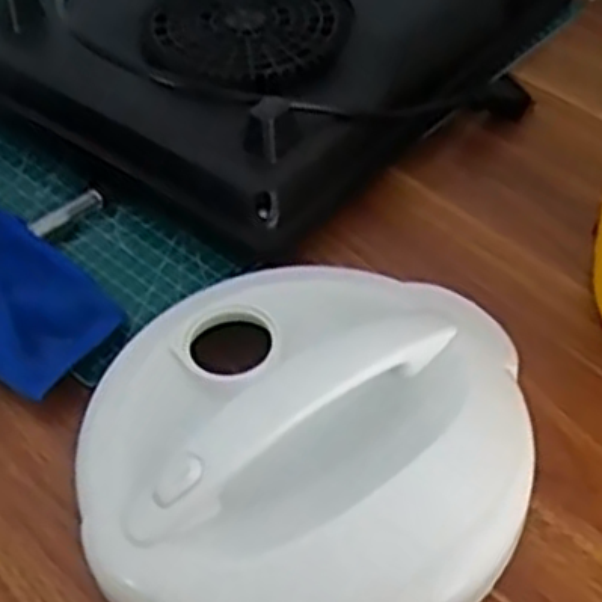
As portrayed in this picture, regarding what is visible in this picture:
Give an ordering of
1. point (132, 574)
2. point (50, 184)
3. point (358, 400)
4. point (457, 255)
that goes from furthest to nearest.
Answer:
point (50, 184) > point (457, 255) > point (358, 400) > point (132, 574)

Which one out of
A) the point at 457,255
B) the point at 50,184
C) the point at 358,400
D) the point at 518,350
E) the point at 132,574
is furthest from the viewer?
the point at 50,184

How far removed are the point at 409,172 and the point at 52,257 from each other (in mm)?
213

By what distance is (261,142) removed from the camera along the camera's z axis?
508 mm

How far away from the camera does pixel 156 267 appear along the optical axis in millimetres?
534

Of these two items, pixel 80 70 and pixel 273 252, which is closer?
pixel 273 252

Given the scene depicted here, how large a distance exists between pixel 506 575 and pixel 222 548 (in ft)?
0.40

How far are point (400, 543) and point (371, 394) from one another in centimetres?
7.5

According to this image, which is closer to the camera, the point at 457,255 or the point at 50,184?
the point at 457,255

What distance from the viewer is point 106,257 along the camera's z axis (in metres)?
0.55

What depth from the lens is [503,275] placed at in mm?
520

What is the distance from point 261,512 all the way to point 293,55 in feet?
0.94

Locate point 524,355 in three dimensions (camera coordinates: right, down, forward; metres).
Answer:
(0.112, 0.027, 0.475)

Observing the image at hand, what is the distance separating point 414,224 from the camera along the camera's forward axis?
549mm

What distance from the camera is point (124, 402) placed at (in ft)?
1.43

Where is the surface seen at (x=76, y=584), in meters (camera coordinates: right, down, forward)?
(-0.096, 0.121, 0.409)

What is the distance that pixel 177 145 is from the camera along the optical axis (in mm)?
551

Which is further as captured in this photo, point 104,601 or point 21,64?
point 21,64

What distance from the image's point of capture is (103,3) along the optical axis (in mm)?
569

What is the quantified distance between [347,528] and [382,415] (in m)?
0.06

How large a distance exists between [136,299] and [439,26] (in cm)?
25.5

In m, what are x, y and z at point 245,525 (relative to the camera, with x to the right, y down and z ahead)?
(-0.023, 0.091, 0.386)

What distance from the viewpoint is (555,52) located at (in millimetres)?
659
